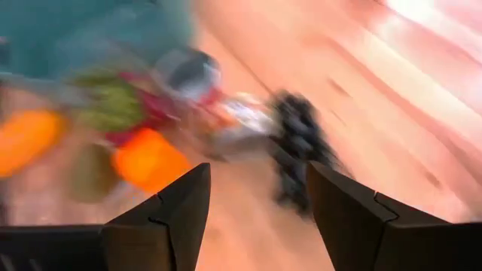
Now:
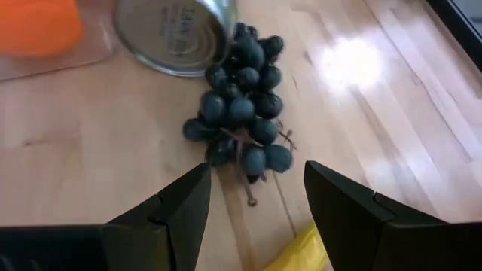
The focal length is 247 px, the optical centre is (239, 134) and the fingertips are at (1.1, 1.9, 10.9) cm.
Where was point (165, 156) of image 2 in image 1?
[269, 219]
